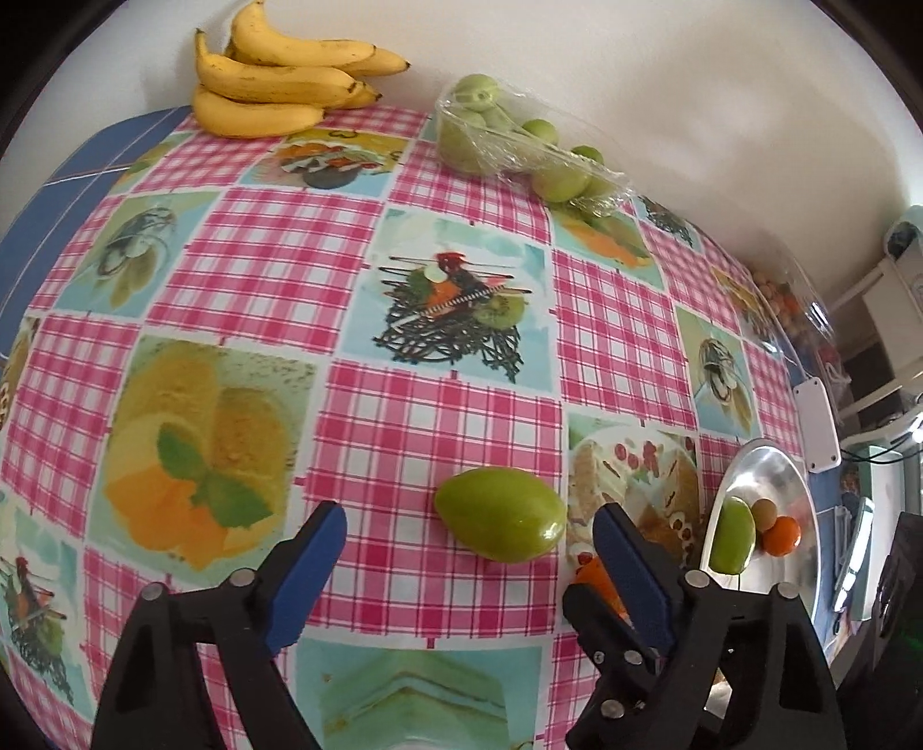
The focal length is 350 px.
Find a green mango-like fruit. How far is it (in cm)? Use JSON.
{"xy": [500, 514], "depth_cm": 12.7}
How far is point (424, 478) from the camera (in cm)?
15.6
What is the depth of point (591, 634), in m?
0.10
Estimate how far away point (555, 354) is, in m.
0.20
